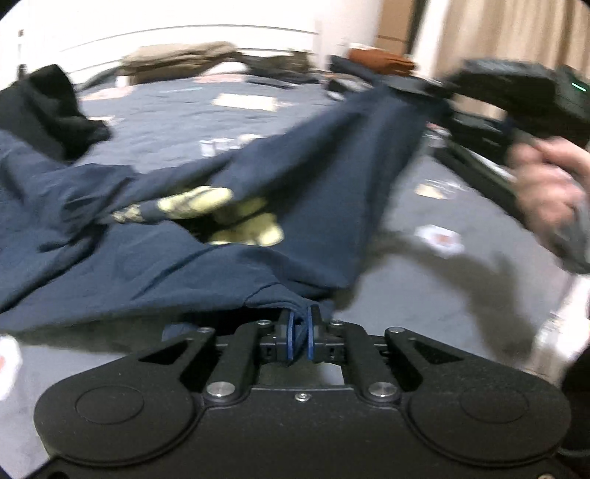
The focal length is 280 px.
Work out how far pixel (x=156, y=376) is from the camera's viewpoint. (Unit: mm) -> 62
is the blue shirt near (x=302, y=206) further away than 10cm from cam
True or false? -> true
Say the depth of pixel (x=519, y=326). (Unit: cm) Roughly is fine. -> 26
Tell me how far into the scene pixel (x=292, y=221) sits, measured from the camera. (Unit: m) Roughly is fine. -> 0.23
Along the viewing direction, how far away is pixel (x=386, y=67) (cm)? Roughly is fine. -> 77
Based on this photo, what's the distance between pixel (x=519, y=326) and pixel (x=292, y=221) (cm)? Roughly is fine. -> 30
